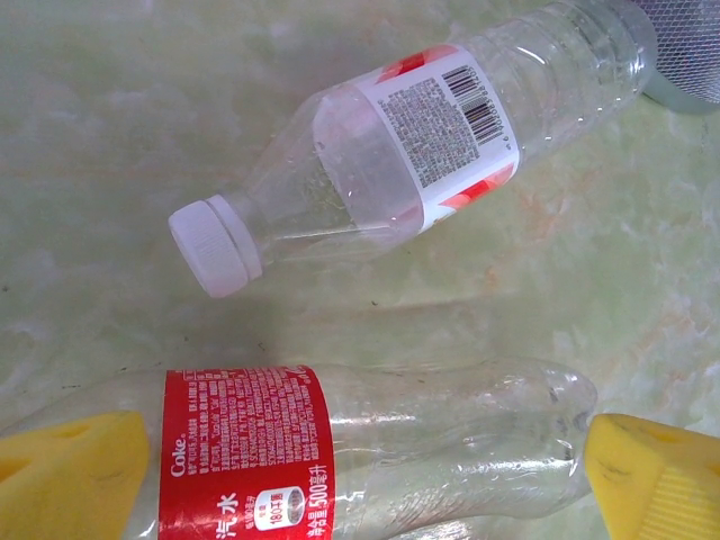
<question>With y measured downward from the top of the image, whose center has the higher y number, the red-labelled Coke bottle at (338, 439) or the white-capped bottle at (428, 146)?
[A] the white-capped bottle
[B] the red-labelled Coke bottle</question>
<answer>B</answer>
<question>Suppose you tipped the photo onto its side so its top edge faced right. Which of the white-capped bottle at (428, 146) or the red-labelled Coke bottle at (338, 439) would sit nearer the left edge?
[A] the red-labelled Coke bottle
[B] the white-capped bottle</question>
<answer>A</answer>
